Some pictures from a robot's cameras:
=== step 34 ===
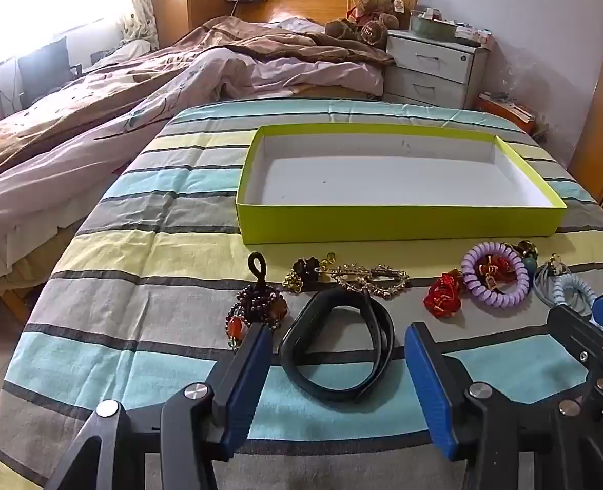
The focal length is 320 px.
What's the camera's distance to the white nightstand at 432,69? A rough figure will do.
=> 43 inches or so.
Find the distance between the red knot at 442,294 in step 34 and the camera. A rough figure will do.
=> The camera is 7 inches from the red knot at 442,294 in step 34.
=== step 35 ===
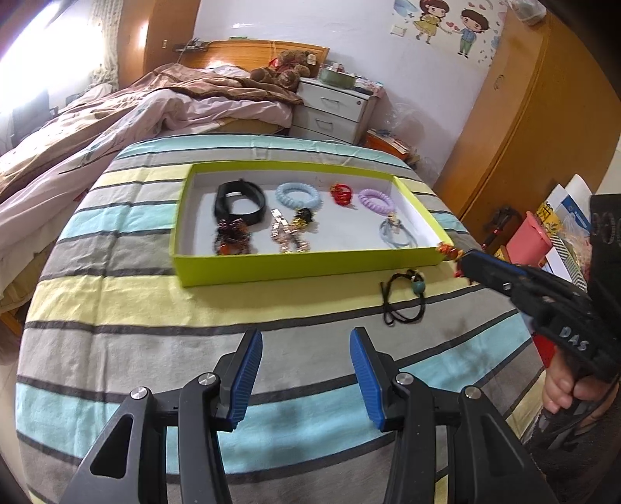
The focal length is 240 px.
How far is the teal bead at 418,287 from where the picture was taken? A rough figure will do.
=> Depth: 8 inches.
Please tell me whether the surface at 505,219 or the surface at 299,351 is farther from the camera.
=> the surface at 505,219
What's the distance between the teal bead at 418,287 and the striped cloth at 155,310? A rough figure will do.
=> It comes to 9 inches.
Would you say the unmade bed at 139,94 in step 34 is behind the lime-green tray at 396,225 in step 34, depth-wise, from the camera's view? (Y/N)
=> Y
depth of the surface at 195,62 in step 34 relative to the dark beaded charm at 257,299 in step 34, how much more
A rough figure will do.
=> Close to 21 inches.
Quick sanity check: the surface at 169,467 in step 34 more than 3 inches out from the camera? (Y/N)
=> N
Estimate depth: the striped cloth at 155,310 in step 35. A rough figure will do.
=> Estimated at 6 inches.
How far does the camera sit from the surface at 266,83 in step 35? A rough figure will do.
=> 41 inches, roughly.
